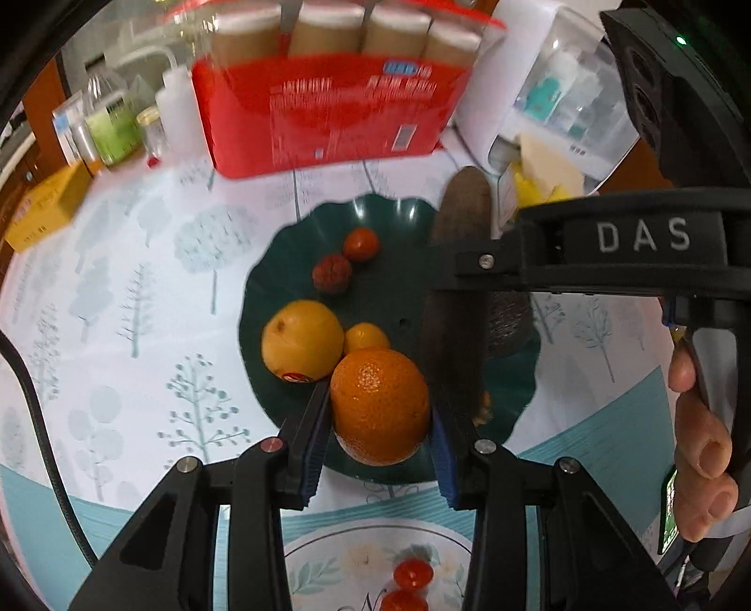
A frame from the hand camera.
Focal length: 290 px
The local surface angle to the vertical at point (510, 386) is 57°.
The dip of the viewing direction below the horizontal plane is 62°.
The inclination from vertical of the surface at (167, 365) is 90°.
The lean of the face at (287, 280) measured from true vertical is 64°.
